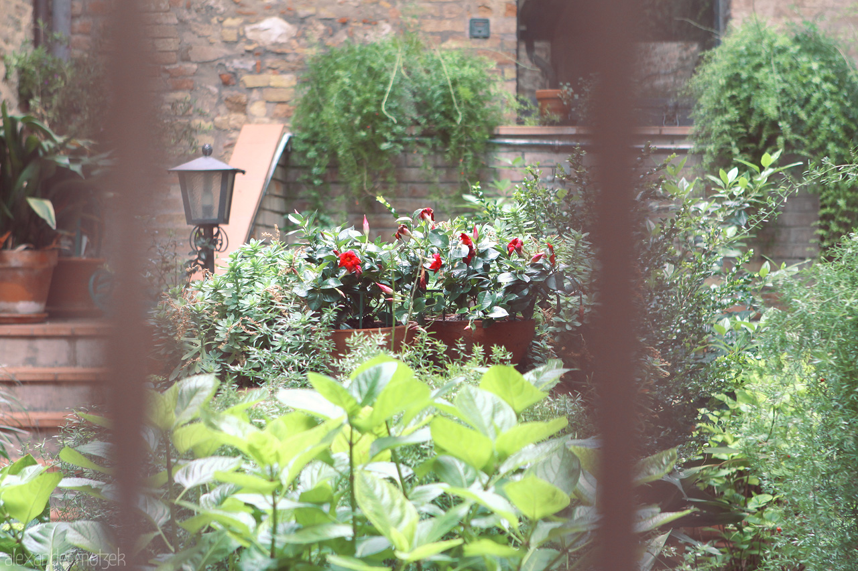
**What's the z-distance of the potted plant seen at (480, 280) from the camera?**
2.31m.

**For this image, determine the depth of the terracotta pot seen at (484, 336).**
2.23m.

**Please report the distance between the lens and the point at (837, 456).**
1.48m.

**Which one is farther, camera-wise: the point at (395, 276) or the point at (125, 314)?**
The point at (395, 276).

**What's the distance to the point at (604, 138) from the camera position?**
0.89m.

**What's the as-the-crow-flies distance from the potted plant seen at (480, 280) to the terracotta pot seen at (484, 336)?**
0.19m.

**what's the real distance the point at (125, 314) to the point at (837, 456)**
1.40m.

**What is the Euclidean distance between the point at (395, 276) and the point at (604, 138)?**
1.44m.

